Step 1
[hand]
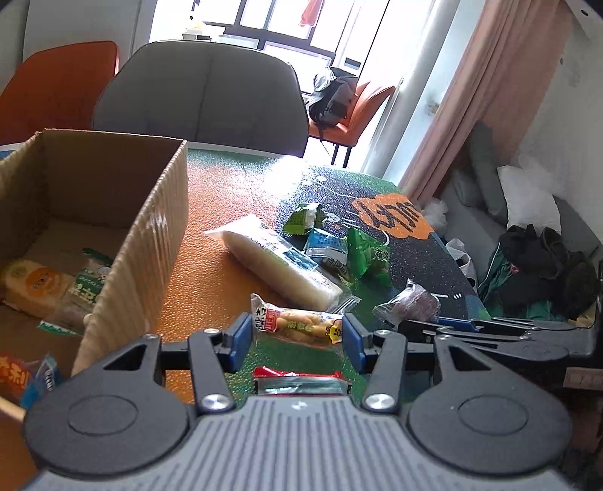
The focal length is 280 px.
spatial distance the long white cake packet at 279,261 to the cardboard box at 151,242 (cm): 11.7
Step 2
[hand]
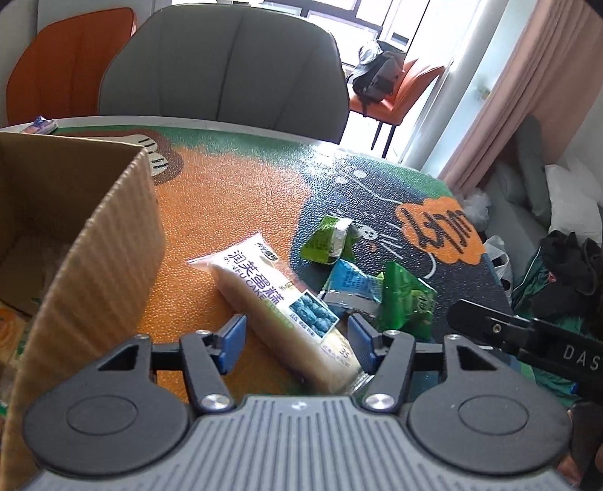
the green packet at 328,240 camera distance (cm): 22.3
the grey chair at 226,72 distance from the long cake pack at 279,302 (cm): 49.4
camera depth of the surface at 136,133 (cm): 29.0
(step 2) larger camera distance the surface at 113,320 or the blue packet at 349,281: blue packet at 349,281
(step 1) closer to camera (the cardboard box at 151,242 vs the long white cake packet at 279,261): cardboard box
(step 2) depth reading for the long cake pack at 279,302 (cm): 16.9
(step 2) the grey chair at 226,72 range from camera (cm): 45.3
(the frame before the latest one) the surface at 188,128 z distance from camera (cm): 55.3
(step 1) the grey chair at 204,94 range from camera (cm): 53.5
